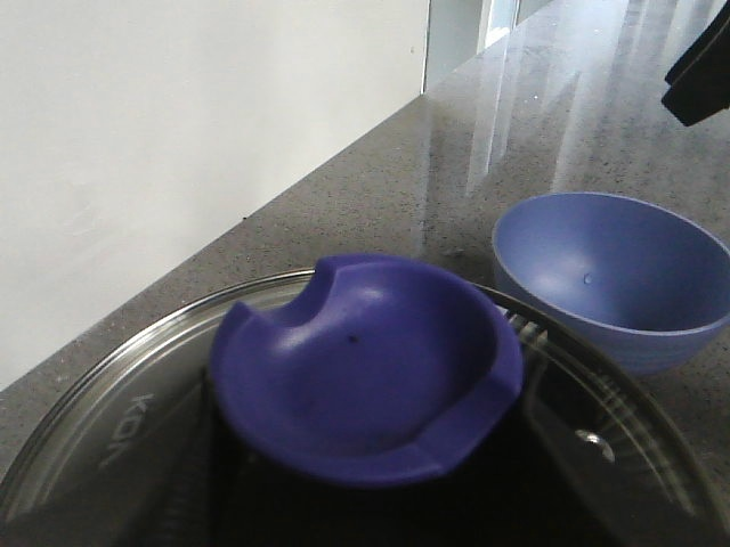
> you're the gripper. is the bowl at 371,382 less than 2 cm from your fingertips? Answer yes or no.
Yes.
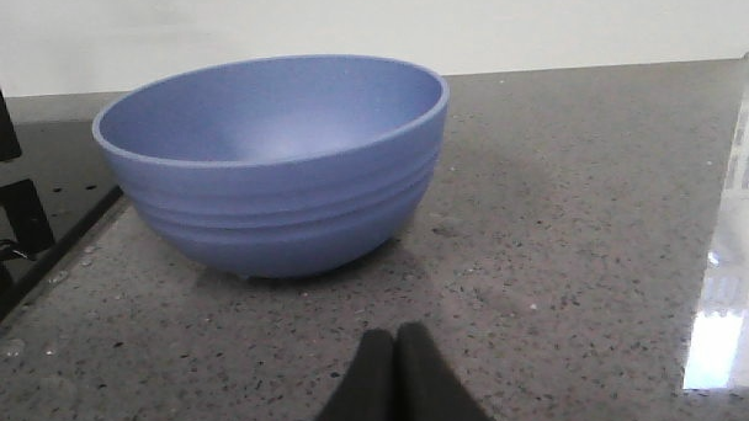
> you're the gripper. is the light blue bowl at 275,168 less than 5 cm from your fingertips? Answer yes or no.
No.
